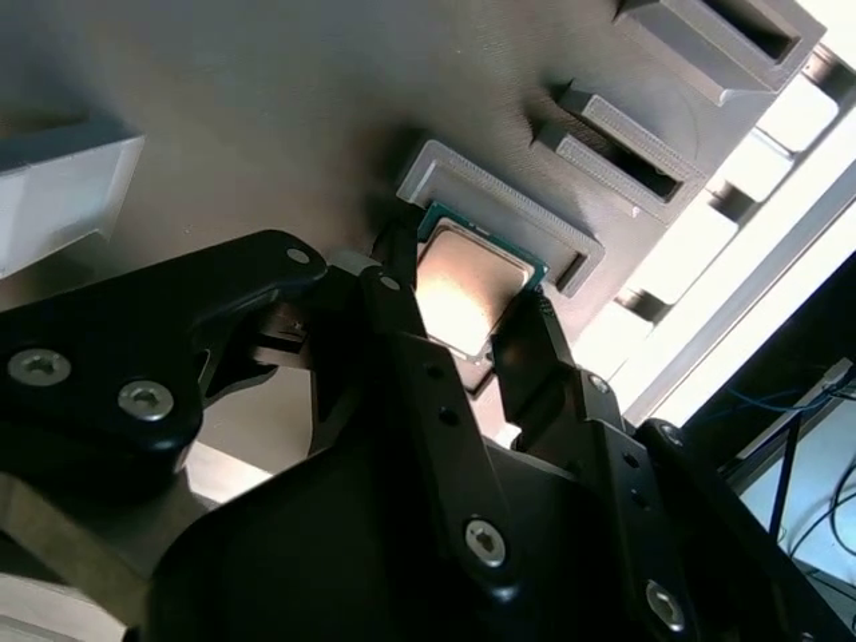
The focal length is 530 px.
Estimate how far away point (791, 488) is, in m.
1.142
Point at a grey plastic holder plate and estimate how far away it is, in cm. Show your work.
Position in the image: (442, 177)
Edge pixels: (412, 165), (590, 272)
Size in pixels = √((590 − 412)² + (272 − 165)²) = 208 px
Actual size ≈ 5.7 cm
Depth = focal length × actual size ÷ size in pixels = 530 × 5.7 ÷ 208 = 14.5 cm
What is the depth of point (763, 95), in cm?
13.8
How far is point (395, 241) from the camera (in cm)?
13.3
